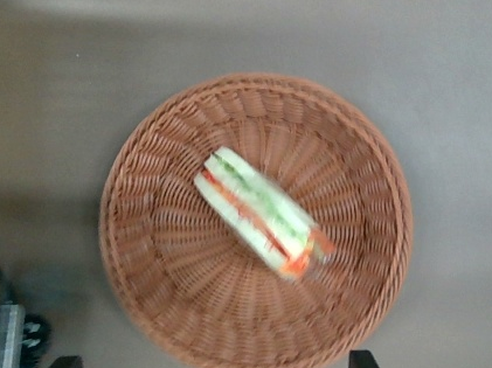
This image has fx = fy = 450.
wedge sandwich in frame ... yes
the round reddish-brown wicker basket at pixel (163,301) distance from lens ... 46 centimetres
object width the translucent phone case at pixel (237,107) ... can't see any translucent phone case
